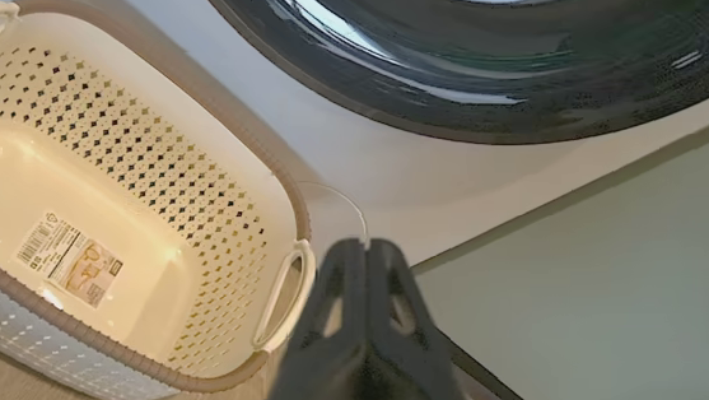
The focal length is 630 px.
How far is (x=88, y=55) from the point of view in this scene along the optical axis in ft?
1.664

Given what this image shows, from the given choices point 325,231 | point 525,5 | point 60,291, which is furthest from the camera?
point 325,231

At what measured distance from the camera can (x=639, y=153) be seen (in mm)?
490

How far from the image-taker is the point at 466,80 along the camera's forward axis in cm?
44.4

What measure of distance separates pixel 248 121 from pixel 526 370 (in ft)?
1.468

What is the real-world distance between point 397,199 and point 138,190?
9.67 inches

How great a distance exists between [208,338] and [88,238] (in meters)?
0.141

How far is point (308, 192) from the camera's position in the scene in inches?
24.45

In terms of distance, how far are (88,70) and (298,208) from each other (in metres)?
0.210

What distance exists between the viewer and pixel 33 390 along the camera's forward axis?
0.483 metres

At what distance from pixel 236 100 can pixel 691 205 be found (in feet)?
1.324

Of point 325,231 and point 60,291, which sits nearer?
point 60,291

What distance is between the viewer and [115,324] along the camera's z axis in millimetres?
542

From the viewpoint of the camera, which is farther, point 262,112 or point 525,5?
point 262,112

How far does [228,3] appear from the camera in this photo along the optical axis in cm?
44.6

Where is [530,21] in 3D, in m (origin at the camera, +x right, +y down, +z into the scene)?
(0.120, -0.122, 0.416)

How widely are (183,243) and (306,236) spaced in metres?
0.143

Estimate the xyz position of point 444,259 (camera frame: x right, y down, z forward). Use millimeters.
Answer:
(93, 62, 643)

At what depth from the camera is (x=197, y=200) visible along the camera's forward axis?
58.9 cm

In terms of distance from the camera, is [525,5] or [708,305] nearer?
[525,5]

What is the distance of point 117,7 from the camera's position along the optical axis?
20.56 inches

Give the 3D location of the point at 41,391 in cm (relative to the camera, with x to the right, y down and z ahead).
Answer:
(-24.0, 14.7, 48.6)

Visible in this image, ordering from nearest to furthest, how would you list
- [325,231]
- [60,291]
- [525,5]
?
1. [525,5]
2. [60,291]
3. [325,231]
